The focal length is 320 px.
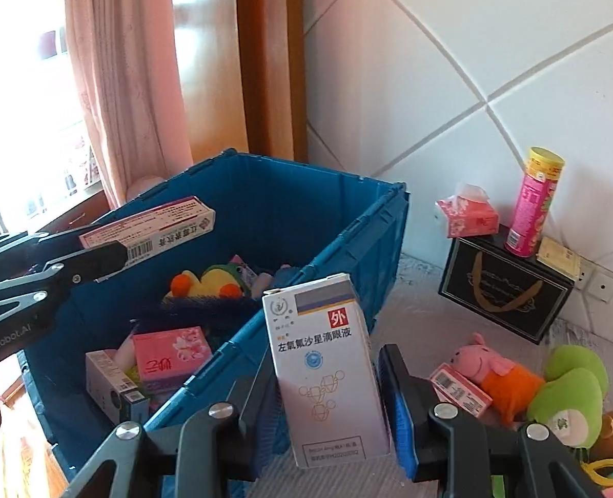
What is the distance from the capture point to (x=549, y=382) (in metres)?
0.358

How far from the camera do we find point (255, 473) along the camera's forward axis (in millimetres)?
61

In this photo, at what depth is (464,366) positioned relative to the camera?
1.519 ft

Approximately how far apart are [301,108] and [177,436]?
786 millimetres

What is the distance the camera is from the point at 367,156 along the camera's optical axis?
774 mm

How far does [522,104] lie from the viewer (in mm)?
468

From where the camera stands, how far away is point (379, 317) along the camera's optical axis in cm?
65.5

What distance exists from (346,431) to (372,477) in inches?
16.90

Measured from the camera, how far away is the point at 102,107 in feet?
3.291

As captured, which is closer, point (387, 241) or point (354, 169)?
point (387, 241)

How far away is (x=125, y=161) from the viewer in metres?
1.311

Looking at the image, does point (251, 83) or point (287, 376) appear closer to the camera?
point (287, 376)

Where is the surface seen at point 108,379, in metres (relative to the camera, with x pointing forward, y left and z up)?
(0.360, 0.290, -0.180)

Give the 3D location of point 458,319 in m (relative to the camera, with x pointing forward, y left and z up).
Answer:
(0.629, -0.338, -0.155)

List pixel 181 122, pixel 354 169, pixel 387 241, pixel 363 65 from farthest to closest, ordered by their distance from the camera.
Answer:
1. pixel 181 122
2. pixel 354 169
3. pixel 363 65
4. pixel 387 241

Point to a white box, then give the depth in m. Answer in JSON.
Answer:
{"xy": [324, 374], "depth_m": 0.091}

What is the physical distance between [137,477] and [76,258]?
0.443 ft

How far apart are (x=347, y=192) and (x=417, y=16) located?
0.430m
